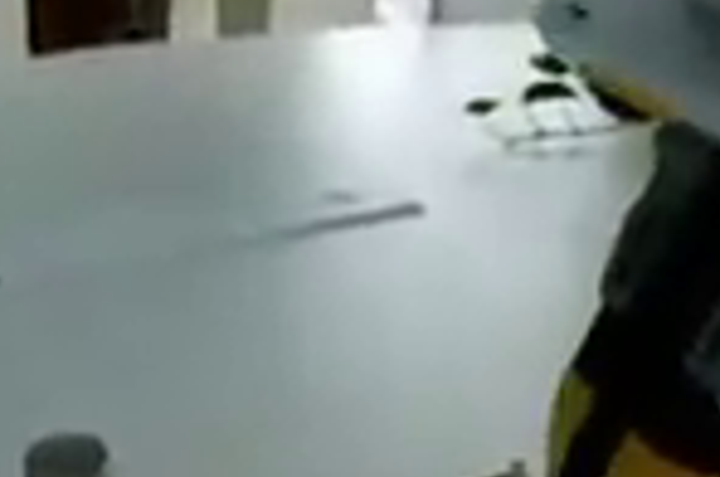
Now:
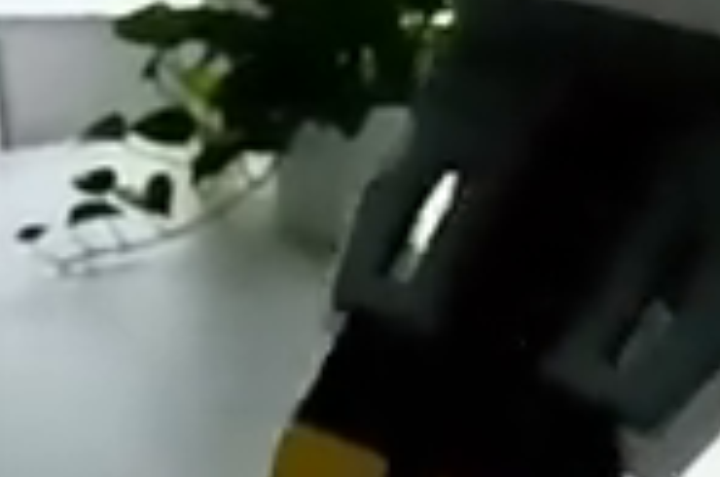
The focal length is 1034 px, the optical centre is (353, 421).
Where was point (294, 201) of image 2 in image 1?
out of view
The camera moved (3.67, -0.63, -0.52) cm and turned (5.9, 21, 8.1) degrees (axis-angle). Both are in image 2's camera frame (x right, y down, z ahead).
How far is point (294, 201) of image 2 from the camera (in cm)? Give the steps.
Match in image 1: out of view, so can't triangulate
Estimated depth ≈ 87.7 cm
